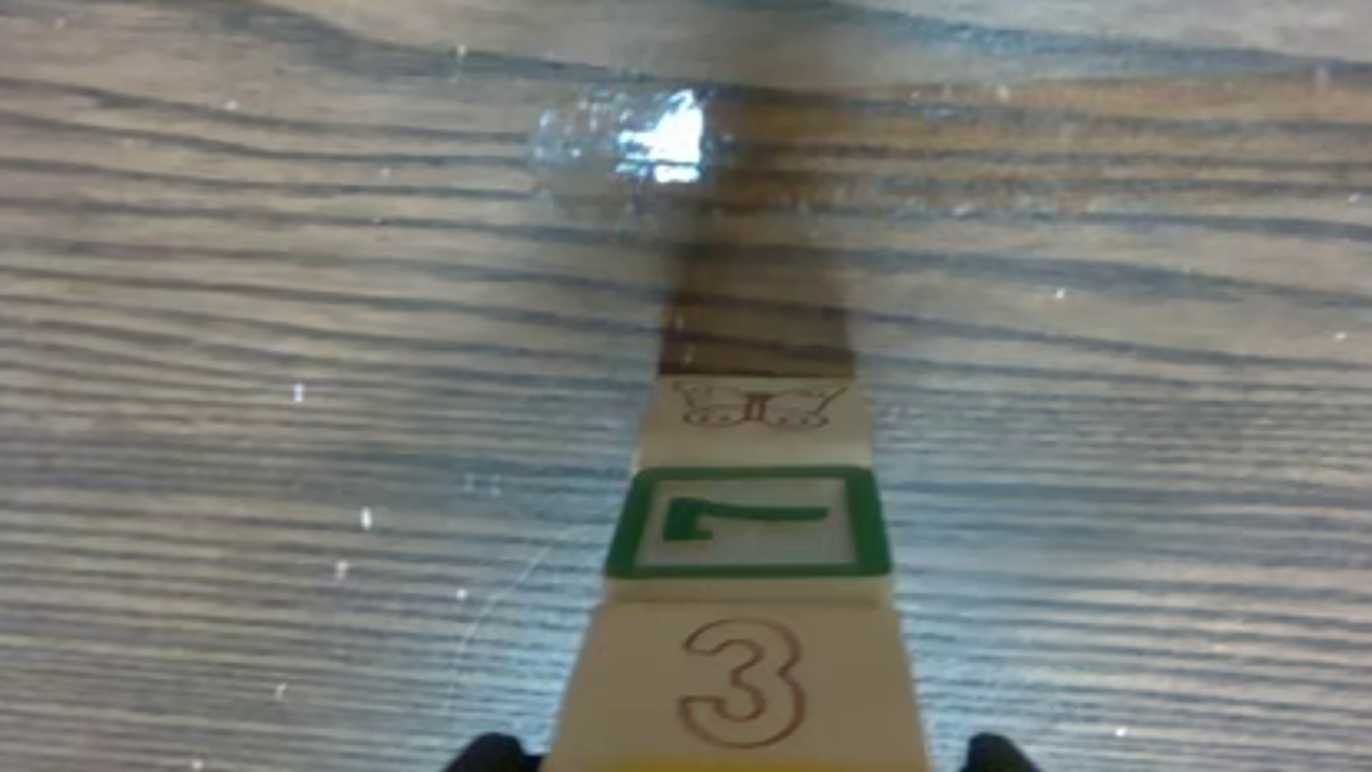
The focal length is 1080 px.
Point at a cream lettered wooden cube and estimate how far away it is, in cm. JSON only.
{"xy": [724, 419], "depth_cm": 14.8}
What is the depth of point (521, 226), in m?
0.157
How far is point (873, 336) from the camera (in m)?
0.159
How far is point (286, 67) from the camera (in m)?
0.151
